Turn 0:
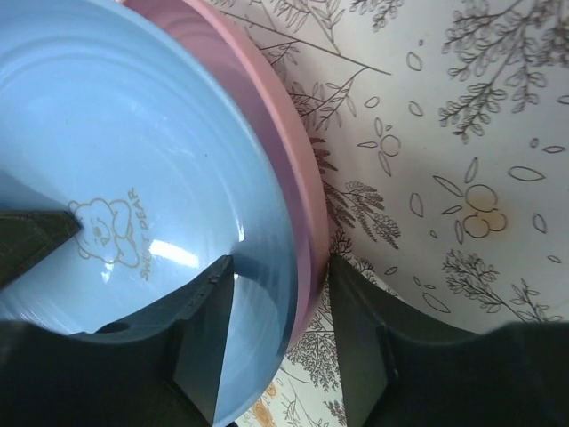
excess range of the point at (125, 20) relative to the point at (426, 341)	1.9 inches.
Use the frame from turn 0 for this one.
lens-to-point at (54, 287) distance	7.2 inches.
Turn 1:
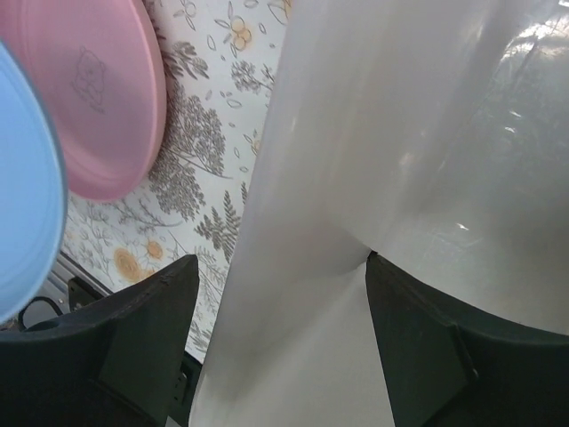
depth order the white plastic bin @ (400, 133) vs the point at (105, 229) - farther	The point at (105, 229).
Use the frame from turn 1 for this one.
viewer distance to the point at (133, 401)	3.4 inches.
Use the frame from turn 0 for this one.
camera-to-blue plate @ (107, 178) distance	6.1 inches.
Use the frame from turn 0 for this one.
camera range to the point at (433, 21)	4.2 inches.
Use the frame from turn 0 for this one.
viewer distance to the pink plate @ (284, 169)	4.6 inches.
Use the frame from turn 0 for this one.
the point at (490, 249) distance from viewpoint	4.4 inches.
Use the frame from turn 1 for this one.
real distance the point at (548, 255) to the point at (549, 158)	1.7 inches.
